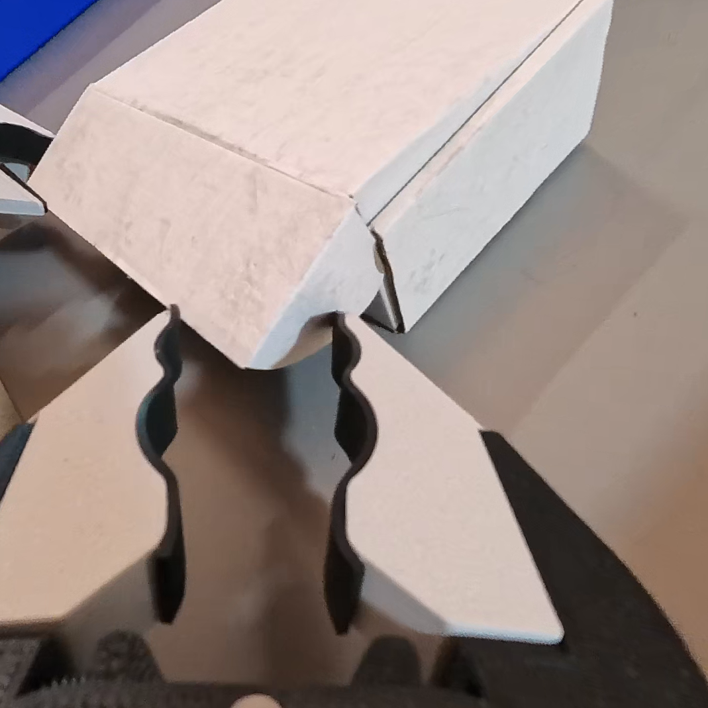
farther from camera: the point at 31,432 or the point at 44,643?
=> point at 31,432
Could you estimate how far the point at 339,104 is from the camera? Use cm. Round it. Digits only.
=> 16
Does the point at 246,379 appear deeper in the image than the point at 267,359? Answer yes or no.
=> yes
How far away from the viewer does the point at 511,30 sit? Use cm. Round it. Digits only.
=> 17
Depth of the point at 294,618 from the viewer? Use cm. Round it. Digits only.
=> 15
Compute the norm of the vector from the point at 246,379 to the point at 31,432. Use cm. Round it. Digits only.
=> 11
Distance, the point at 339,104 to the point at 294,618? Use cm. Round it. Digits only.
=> 15
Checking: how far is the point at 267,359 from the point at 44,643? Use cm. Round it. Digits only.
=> 9
